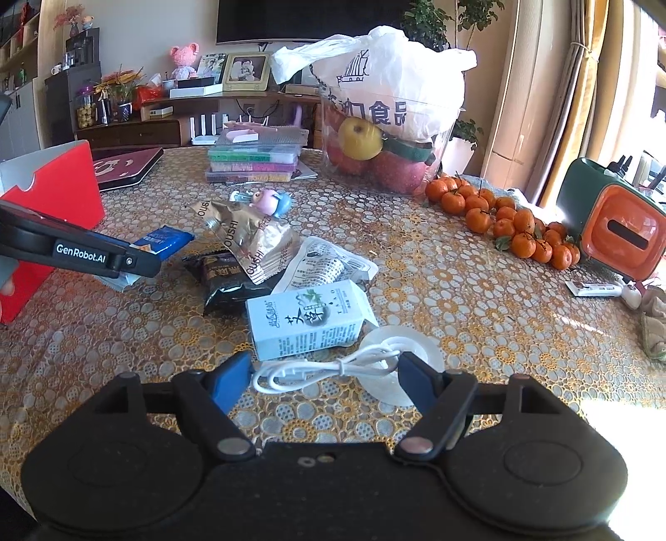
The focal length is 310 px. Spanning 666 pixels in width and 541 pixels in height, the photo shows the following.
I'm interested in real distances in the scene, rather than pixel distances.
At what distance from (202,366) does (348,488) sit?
16.2 centimetres

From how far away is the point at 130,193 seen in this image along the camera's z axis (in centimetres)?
37.7

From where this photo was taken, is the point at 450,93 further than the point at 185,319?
Yes

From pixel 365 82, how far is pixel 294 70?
0.086m

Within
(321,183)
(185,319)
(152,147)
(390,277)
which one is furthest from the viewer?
(152,147)

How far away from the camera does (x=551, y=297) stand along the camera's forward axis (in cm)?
27.6

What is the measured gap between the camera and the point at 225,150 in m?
0.391

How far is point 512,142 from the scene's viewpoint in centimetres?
114.9

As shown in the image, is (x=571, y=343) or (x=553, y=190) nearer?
(x=571, y=343)

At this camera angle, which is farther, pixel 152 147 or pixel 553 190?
pixel 152 147

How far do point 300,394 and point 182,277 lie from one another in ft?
0.483

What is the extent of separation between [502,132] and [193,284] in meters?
1.492

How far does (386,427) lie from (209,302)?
0.448ft

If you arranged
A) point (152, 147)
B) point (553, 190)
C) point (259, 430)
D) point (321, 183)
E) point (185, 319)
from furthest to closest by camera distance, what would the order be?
point (152, 147), point (553, 190), point (321, 183), point (185, 319), point (259, 430)

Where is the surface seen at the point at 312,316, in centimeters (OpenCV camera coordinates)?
(-0.9, 1.6, 18.4)

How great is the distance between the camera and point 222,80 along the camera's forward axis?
5.040ft

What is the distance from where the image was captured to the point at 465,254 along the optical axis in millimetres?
321

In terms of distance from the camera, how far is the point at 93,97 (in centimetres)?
147.8

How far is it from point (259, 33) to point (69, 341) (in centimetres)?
191.7

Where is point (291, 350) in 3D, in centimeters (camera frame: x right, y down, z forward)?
(-2.2, 3.7, 19.1)

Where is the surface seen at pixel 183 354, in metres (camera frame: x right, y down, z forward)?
(-0.096, 0.043, 0.190)

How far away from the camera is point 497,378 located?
195 millimetres

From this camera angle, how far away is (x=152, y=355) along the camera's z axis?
18.5cm
